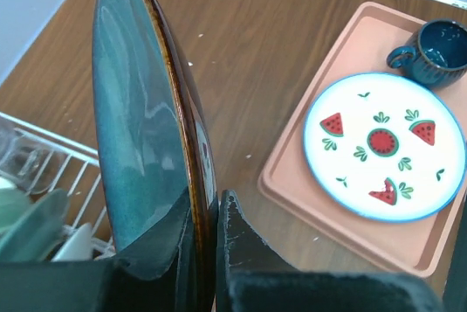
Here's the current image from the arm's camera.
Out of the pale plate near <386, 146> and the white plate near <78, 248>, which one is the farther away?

pale plate

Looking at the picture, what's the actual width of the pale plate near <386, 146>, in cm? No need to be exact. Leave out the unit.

21

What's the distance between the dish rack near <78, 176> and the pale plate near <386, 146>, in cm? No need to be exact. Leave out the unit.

42

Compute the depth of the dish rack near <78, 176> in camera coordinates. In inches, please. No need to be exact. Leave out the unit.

19

